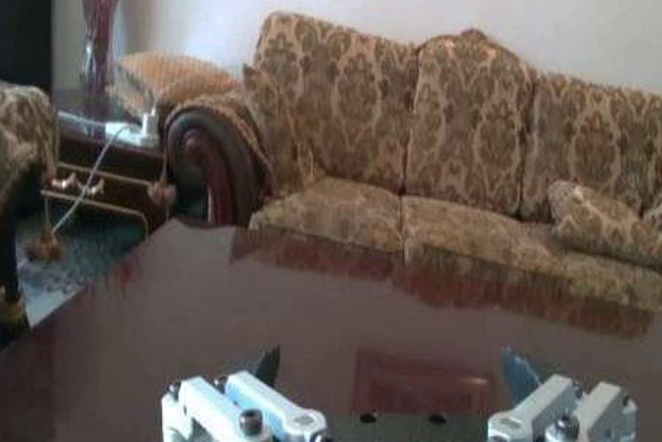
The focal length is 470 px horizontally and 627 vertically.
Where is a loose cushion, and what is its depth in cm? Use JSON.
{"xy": [609, 223], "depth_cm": 178.1}
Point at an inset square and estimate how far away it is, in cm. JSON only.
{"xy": [413, 381], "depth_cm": 75.4}
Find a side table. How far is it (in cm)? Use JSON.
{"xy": [131, 158], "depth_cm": 170.2}
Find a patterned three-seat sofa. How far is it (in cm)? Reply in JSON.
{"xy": [464, 154], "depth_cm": 215.4}
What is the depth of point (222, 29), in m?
2.459
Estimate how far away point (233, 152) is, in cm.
162.0
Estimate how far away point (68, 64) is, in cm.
251.9
